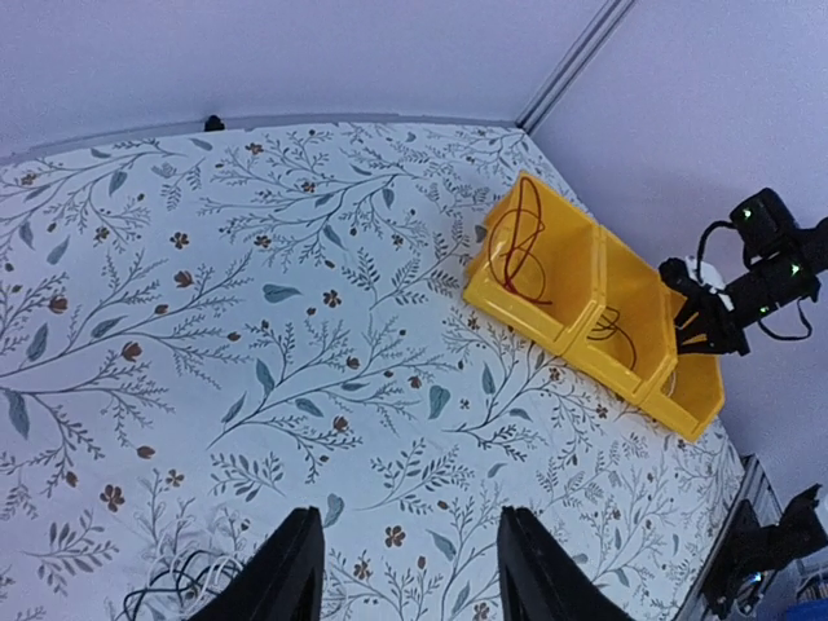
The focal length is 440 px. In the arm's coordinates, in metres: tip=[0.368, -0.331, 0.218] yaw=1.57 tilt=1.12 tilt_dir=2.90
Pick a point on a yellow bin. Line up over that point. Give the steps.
Yellow bin: at (564, 271)
Spot straight below the gripper: (268, 550)
Gap right in the picture ≈ 0.282 m
Gap up in the picture ≈ 0.305 m
Picture right, in the arm's axes = (cos(yaw), sin(yaw)) = (cos(1.57), sin(1.57)) = (0.001, 1.000)
Picture up, in the arm's axes = (-sin(yaw), cos(yaw)) = (-1.000, 0.001)
Move = gap right × picture right + gap up × picture up = 0.282 × (0.001, 1.000) + 0.305 × (-1.000, 0.001) = (-0.305, 0.282) m
New position = tip + move = (0.368, -0.331) + (-0.305, 0.282) = (0.063, -0.049) m
Length of the move = √((-0.305)² + 0.282²) = 0.415 m
Lined up before moving (within 0.02 m)? 0.415 ≥ 0.02, so no
